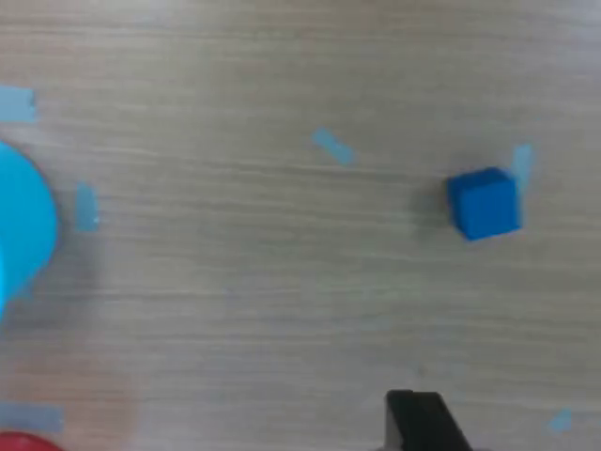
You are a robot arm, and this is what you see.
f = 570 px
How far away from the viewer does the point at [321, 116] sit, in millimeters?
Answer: Approx. 276 millimeters.
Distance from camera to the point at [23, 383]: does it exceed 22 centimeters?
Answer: Yes.
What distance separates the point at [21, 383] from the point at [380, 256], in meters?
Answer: Approx. 0.212 meters.
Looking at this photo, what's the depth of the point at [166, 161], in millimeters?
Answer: Approx. 283 millimeters.
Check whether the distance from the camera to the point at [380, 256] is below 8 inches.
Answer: No.
